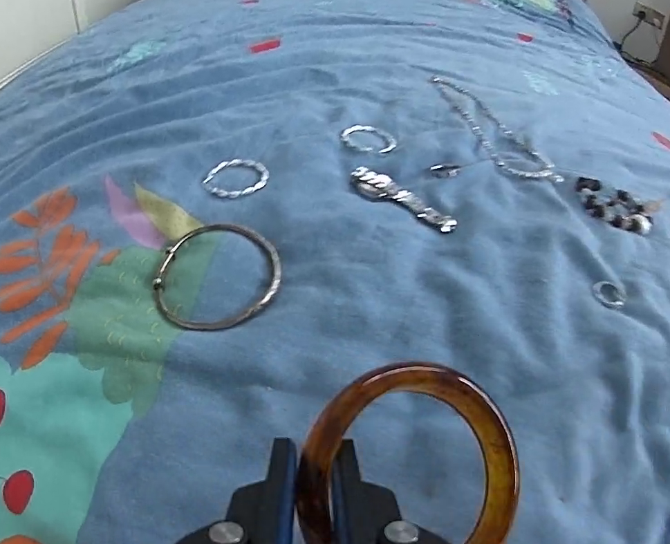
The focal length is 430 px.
Can you tell me whether the silver watch seen at x=404, y=198 or the blue bedspread seen at x=389, y=303 is closer to the camera?
the blue bedspread
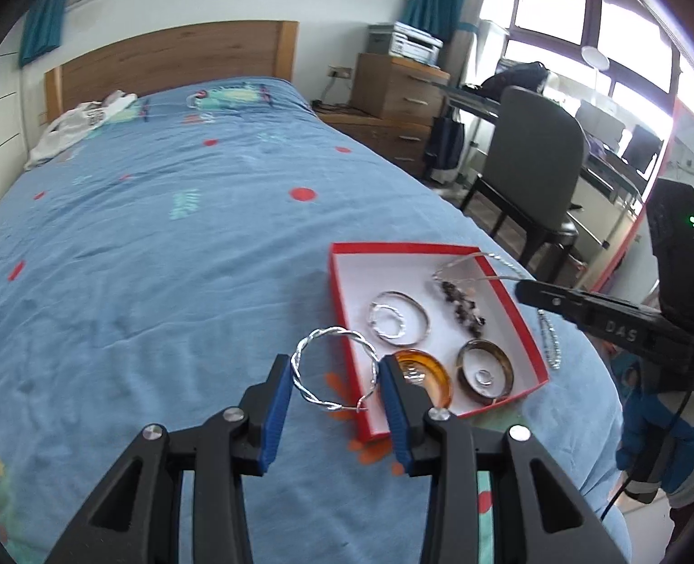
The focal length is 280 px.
Can you tell me whether the surface at x=520, y=319 or the surface at x=114, y=333 is closer to the camera?
the surface at x=114, y=333
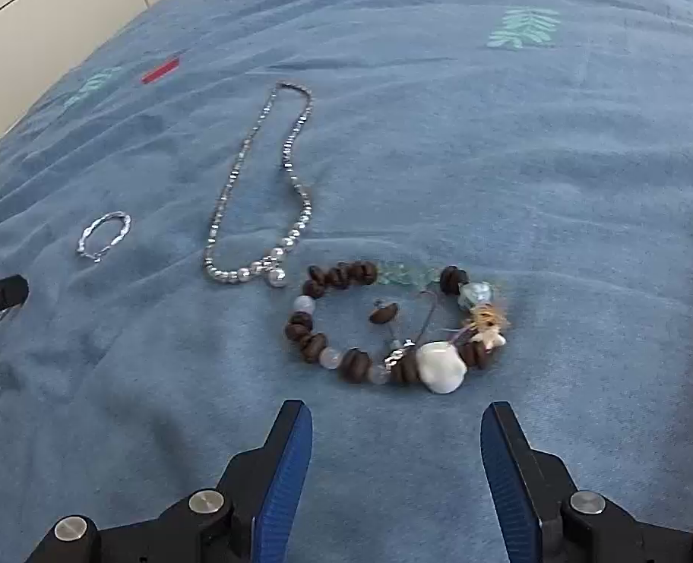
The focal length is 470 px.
Can you tell me whether the surface at x=369, y=448 or the surface at x=552, y=94 is closer to the camera?
the surface at x=369, y=448
